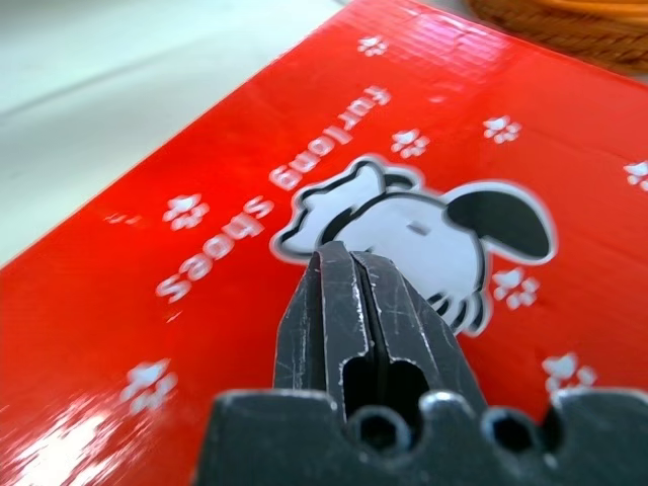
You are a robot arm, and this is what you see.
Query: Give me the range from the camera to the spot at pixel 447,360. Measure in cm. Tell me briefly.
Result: It's 6 centimetres away.
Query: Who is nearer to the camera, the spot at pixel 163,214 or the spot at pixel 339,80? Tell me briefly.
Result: Looks like the spot at pixel 163,214.
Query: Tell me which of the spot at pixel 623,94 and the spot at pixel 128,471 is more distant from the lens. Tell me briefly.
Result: The spot at pixel 623,94 is the farther one.
